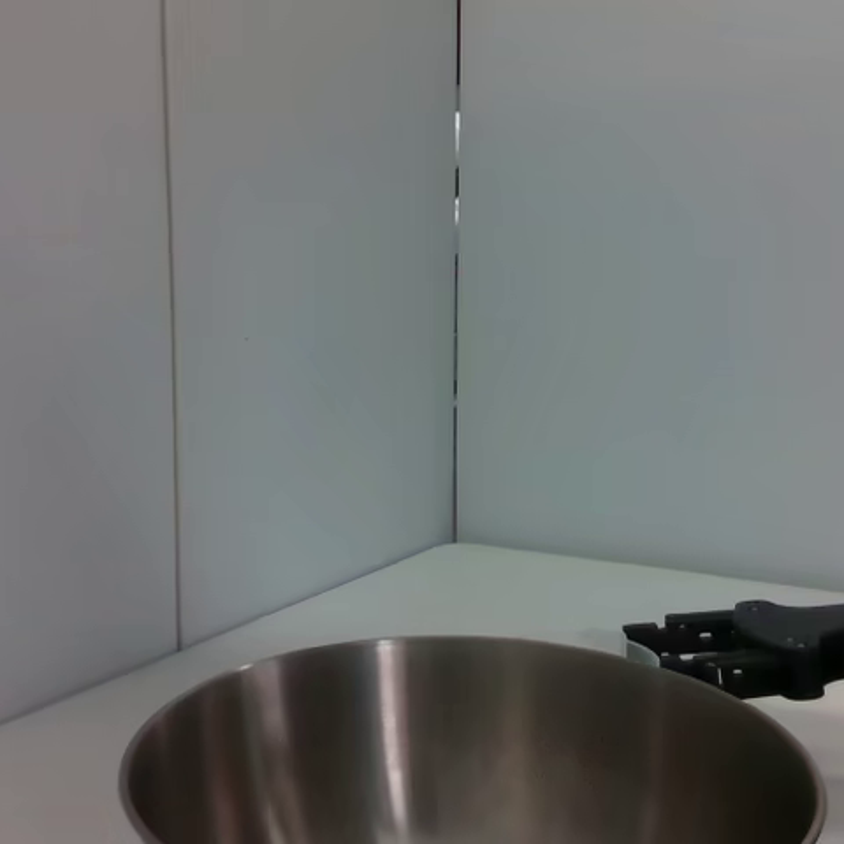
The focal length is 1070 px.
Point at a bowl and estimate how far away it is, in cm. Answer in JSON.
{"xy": [472, 746], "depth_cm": 44.0}
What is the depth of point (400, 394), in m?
0.947
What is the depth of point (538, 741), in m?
0.434
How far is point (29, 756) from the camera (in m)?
0.553
